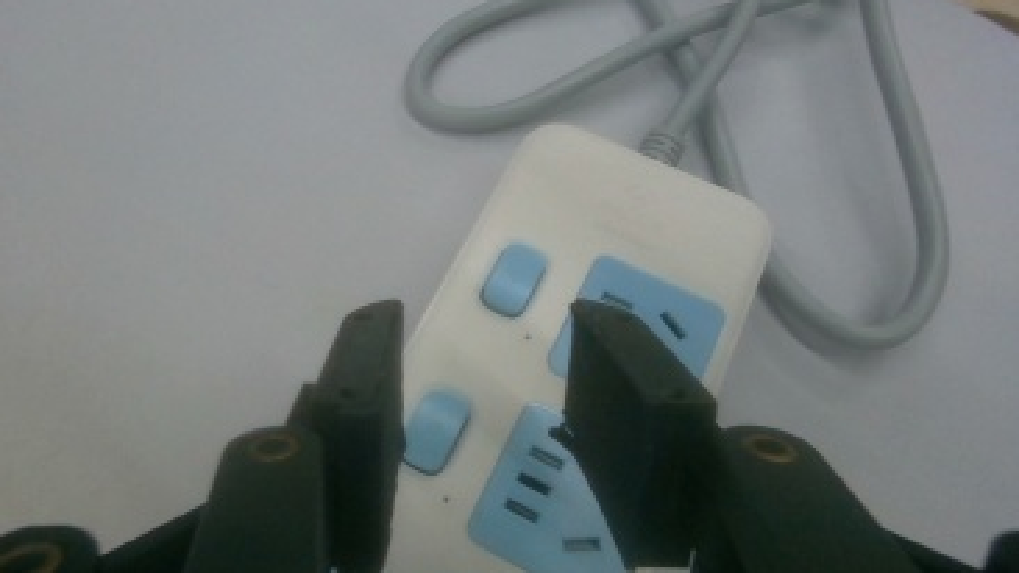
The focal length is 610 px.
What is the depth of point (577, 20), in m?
0.216
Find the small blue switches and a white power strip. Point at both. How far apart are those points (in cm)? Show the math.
Small blue switches: at (516, 276), depth ≈ 15.0 cm
White power strip: at (538, 376), depth ≈ 14.2 cm
Difference in the image plane ≈ 2.4 cm
Depth difference = 15.0 - 14.2 = 0.8 cm
Straight-line distance = √(difference in the image plane² + depth difference²) = √(2.4² + 0.8²) = 2.5 cm
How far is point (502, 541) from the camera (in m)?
0.130
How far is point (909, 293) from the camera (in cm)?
17.0
